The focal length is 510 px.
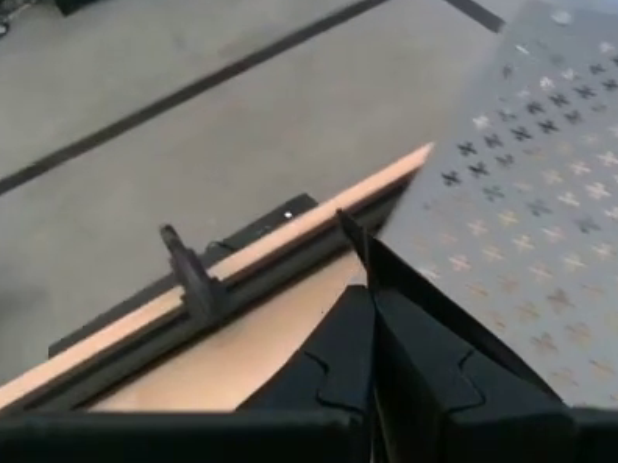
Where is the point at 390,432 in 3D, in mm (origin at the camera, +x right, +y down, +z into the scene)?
(14, 35, 87)

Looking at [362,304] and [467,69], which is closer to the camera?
[362,304]

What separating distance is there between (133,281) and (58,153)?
69.4 cm

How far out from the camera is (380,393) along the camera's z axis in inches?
3.56

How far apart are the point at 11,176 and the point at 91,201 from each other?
1.234 feet

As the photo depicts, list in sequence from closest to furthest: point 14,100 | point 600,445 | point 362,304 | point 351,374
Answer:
point 600,445 < point 351,374 < point 362,304 < point 14,100

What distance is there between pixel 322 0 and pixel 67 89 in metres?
1.114

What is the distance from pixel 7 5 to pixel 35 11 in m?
0.211

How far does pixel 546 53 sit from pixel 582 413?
0.694 feet

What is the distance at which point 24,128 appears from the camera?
1.956 metres

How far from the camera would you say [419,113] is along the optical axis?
1656mm

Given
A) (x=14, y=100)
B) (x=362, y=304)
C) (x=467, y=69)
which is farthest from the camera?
(x=14, y=100)

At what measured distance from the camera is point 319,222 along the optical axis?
337 mm

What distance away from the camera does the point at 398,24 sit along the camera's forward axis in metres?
1.952

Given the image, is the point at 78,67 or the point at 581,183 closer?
the point at 581,183

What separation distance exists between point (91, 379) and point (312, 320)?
0.136 m

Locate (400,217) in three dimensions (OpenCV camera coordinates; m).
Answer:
(0.032, -0.005, 0.177)

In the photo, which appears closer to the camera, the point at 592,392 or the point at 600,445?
the point at 600,445

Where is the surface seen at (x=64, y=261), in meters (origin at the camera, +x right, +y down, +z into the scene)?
(-0.735, 0.089, 1.547)

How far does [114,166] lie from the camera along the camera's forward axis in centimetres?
175.3

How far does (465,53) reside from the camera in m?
1.788

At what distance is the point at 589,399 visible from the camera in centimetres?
13.0

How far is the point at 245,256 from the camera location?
0.332 metres
